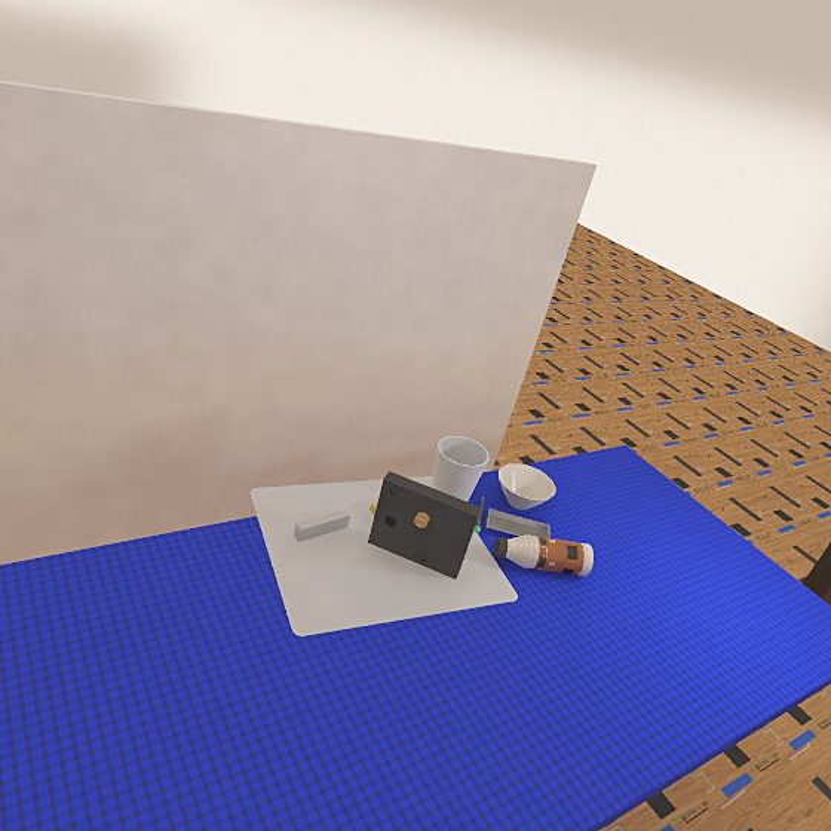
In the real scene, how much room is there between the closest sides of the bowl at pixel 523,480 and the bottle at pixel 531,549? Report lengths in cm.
8.3

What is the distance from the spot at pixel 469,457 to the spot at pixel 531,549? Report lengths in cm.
19.6

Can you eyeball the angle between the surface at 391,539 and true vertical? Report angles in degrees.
0

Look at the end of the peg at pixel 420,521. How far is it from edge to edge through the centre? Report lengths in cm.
2.0

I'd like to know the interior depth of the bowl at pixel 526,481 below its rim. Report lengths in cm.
4.6

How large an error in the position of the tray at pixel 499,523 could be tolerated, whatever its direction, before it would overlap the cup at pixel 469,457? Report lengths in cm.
3.7

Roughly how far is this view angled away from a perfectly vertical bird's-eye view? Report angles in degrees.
60

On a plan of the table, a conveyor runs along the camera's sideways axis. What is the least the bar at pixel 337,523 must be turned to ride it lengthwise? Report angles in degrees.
37

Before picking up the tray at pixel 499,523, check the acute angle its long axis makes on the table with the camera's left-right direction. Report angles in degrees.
9

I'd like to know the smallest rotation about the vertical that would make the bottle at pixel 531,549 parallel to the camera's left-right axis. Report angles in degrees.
2

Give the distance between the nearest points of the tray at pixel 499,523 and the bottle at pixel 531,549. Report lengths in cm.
1.6

